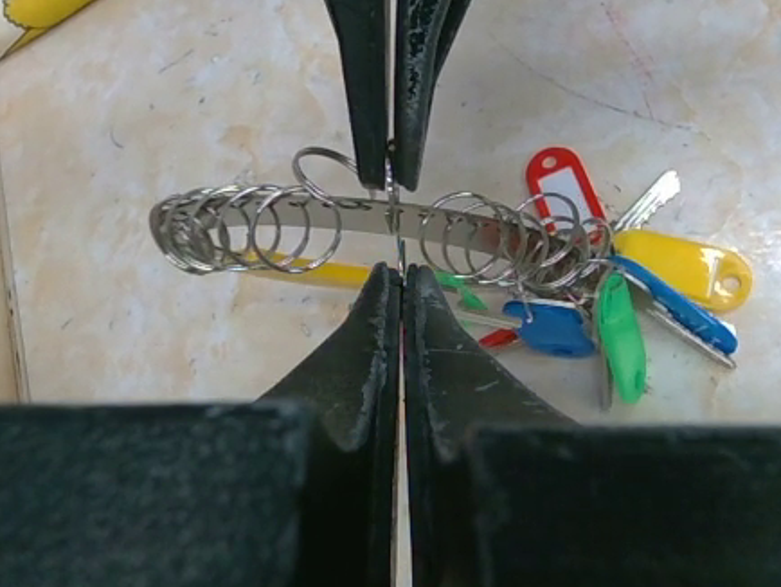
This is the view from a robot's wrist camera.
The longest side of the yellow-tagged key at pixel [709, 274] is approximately 4.5 cm.
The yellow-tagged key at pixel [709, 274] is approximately 1.8 cm in width.
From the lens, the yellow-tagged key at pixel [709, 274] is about 23.7 cm away.
